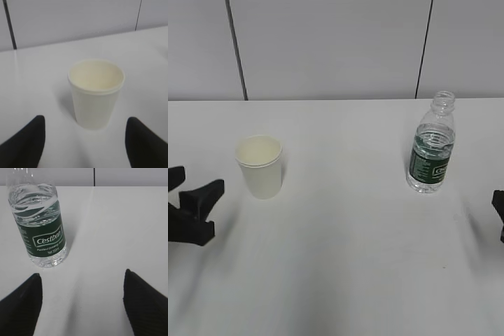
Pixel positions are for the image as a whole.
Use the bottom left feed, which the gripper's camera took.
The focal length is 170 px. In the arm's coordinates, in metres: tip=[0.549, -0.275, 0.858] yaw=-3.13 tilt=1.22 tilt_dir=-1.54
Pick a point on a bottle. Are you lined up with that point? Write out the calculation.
Bottle: at (38, 226)
Spot straight below the gripper: (86, 333)
Error right in the picture: about -0.054 m
Error up in the picture: about 0.101 m
Picture right, in the arm's axes = (cos(yaw), sin(yaw)) = (cos(-3.13), sin(-3.13)) = (-1.000, -0.012)
Picture up, in the arm's axes = (-sin(yaw), cos(yaw)) = (0.012, -1.000)
Move = error right * picture right + error up * picture up = -0.054 * (-1.000, -0.012) + 0.101 * (0.012, -1.000) = (0.055, -0.100) m
New position = tip + move = (0.549, -0.275) + (0.055, -0.100) = (0.604, -0.375) m
Distance to move = sqrt(0.055^2 + (-0.100)^2) = 0.114 m
Lined up (within 0.02 m)? 0.114 >= 0.02, so no
